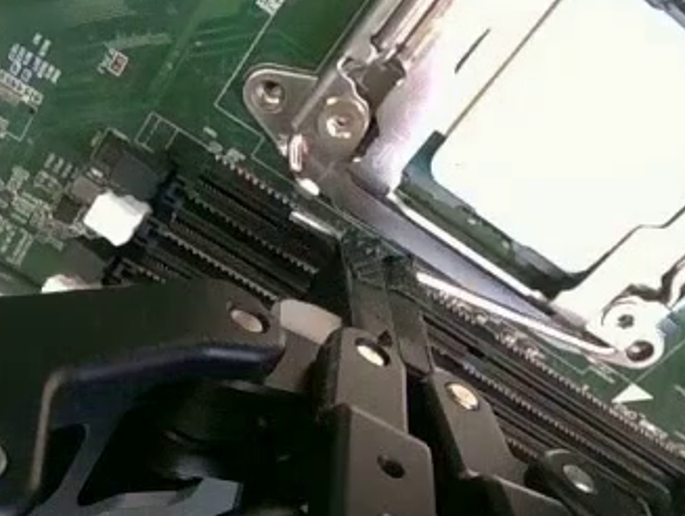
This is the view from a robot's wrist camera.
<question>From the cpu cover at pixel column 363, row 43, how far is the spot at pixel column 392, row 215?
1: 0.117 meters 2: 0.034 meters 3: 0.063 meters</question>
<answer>2: 0.034 meters</answer>
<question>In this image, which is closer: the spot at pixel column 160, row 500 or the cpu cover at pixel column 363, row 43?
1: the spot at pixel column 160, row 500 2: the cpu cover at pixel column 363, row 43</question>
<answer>1: the spot at pixel column 160, row 500</answer>
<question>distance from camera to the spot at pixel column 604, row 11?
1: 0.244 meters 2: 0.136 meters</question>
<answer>2: 0.136 meters</answer>
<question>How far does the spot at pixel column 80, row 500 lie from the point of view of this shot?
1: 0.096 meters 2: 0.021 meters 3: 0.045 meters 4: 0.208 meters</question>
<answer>1: 0.096 meters</answer>
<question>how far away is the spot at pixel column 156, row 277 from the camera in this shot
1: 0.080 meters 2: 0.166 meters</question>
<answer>2: 0.166 meters</answer>
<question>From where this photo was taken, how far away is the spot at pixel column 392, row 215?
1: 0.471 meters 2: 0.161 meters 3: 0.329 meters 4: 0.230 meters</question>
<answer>2: 0.161 meters</answer>
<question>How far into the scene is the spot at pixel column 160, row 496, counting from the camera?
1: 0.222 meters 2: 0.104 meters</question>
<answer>2: 0.104 meters</answer>
